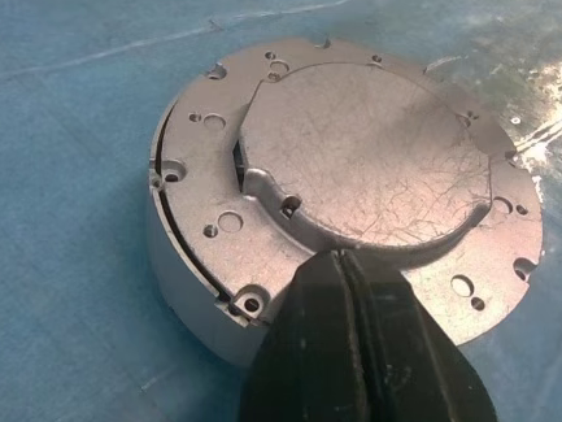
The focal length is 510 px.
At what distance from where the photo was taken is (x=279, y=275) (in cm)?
10.2

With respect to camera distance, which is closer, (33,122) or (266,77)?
(266,77)

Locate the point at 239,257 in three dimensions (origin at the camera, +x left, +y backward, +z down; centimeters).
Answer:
(0.8, -10.3, 1.0)

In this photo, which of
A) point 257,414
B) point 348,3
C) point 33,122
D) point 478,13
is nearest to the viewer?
point 257,414

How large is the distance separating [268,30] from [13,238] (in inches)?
5.55

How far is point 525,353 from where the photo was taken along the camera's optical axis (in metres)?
0.158

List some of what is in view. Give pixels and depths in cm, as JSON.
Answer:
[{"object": "lid", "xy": [366, 174], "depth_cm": 11.4}, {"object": "can", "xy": [168, 205], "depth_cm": 10.9}]

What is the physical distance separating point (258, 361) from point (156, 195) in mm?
52

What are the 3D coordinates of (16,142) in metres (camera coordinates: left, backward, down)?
(0.079, -0.153, -0.020)

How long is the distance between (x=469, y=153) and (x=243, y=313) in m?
0.070

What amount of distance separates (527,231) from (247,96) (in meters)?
0.076

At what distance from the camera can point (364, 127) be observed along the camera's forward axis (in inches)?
4.85

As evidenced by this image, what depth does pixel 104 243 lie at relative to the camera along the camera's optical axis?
139mm

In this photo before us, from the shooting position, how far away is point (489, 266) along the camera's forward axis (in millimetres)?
115

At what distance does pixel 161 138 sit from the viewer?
120 millimetres

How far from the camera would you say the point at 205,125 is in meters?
0.122

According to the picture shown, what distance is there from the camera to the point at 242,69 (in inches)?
5.33

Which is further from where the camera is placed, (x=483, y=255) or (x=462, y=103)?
(x=462, y=103)
